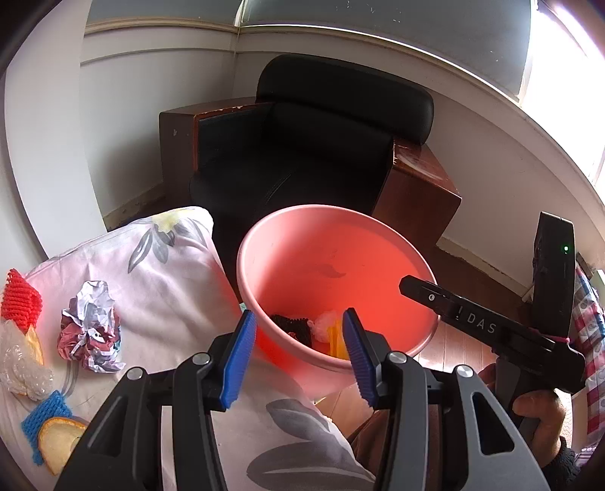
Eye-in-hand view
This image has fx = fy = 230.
As the crow flies, the spot at <447, 270> to the floral cloth near <163, 287> is 132.2 cm.
From the spot at <400, 197> to the spot at <114, 282> it is 53.3 cm.
Looking through the camera, the floral cloth near <163, 287> is about 21.0 cm away.
Checking the spot at <400, 197> against the spot at <387, 98>, the farther from the camera turns out to be the spot at <387, 98>.
The image puts the spot at <420, 190> at a depth of 44.4 cm.
Of the spot at <285, 206> and the spot at <407, 117>, the camera is farther from the spot at <407, 117>.
